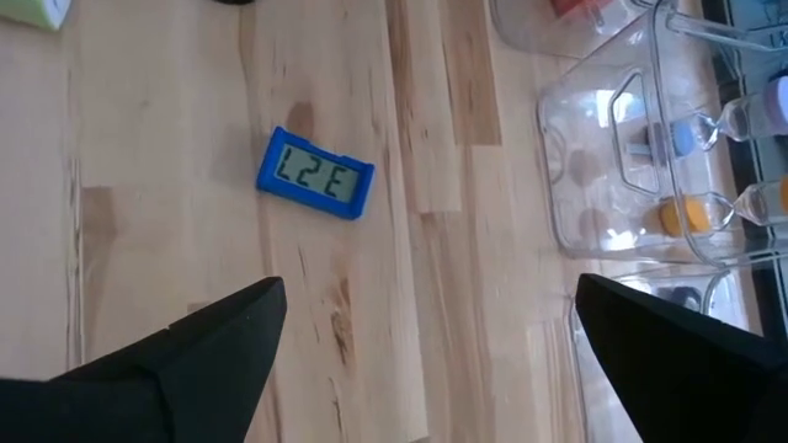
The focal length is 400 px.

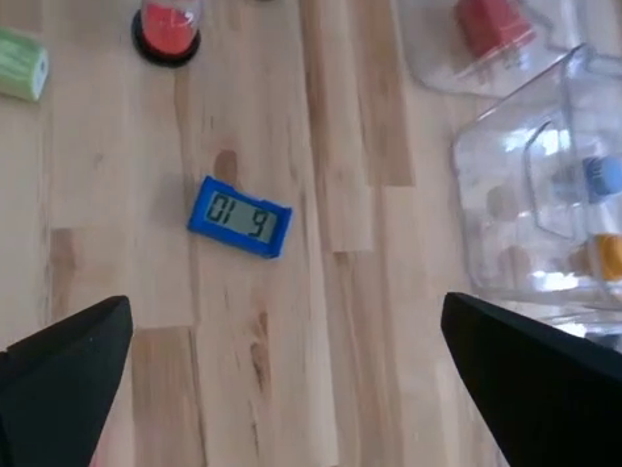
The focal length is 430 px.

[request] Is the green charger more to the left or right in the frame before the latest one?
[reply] left
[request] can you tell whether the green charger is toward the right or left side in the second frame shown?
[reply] left
